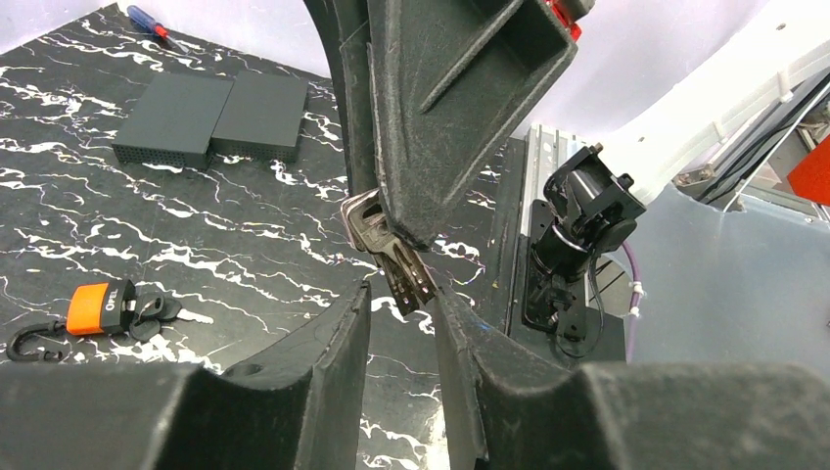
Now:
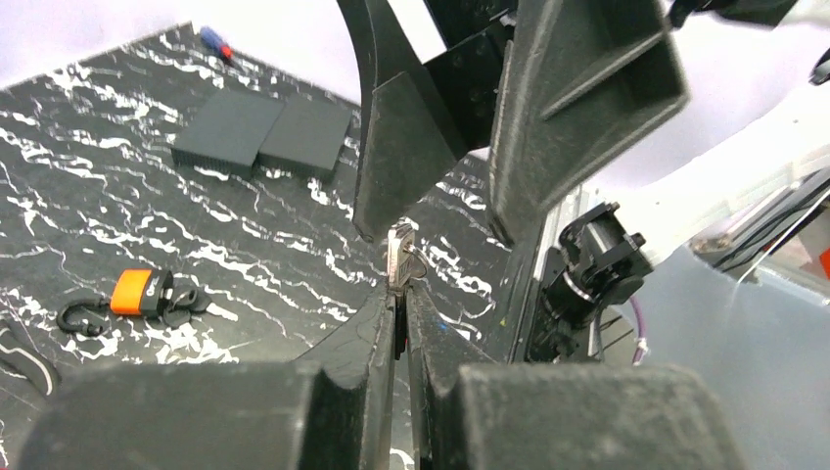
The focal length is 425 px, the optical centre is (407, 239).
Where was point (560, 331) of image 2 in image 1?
[554, 286]
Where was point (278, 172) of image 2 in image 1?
[236, 157]
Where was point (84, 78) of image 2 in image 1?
[1, 77]
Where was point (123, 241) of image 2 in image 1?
[73, 254]
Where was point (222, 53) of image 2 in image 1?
[156, 33]
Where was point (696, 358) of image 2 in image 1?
[692, 294]
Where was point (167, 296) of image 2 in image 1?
[131, 307]
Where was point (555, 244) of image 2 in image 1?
[539, 197]
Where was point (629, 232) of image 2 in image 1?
[616, 174]
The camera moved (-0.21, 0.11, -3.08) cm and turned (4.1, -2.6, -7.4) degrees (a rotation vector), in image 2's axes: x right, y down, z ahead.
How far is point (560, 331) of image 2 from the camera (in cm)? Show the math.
Match in image 1: (554, 286)
Lens distortion: small
Corrected for the turn = (554, 286) rotated by (-4.1, 2.6, 7.4) degrees = (568, 339)
Shift in x = 568 - 560 = 8 px, too small to triangulate
Estimated depth ≈ 49.8 cm
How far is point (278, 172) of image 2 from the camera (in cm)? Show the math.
Match in image 1: (236, 157)
Lens distortion: small
Corrected for the turn = (236, 157) rotated by (-4.1, 2.6, 7.4) degrees = (270, 170)
Shift in x = 270 - 278 = -8 px, too small to triangulate
Estimated depth ≈ 57.3 cm
